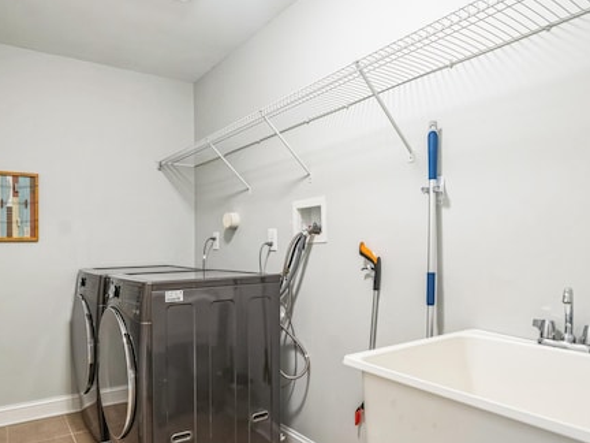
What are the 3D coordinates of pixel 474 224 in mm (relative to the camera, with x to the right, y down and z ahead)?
(635, 17, 1604)

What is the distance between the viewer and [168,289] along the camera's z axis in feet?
5.72

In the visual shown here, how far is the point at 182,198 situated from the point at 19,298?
1.39 metres

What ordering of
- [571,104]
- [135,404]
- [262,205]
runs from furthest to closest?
[262,205]
[135,404]
[571,104]

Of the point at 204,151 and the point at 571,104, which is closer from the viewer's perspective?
the point at 571,104

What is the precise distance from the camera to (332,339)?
2.13 m

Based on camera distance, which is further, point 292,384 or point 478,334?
point 292,384

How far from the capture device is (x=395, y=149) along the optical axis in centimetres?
187

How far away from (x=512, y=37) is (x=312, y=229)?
3.75ft

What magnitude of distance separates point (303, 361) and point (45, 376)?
6.06 ft

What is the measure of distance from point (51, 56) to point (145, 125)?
0.78m

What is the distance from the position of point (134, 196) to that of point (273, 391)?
73.8 inches

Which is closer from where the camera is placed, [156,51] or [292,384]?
[292,384]

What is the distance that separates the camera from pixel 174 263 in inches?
131

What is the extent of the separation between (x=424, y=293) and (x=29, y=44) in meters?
2.88

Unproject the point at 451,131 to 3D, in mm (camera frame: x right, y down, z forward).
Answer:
(577, -332, 1686)

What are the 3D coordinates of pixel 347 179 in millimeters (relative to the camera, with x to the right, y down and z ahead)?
(243, -196, 2087)

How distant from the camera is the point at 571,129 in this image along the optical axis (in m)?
1.38

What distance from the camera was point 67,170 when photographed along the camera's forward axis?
9.37 feet

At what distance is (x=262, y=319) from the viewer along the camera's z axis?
208 cm

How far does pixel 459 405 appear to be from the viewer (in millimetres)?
956

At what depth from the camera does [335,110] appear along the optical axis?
212cm

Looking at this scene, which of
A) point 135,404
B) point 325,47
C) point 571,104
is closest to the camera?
point 571,104
